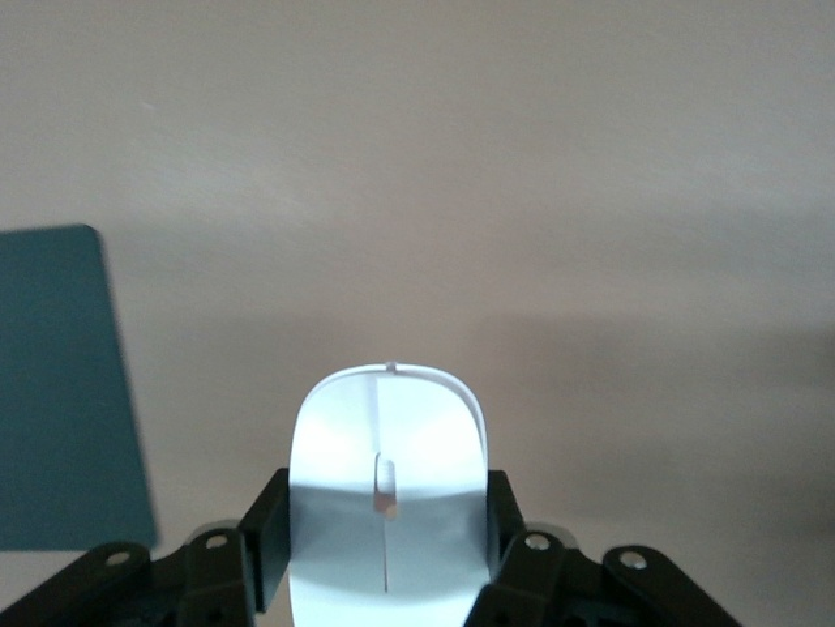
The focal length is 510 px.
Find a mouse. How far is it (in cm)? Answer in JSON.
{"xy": [389, 436], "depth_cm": 13.2}
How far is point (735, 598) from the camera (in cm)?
28.4
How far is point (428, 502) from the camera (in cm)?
13.2
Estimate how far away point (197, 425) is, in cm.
30.0
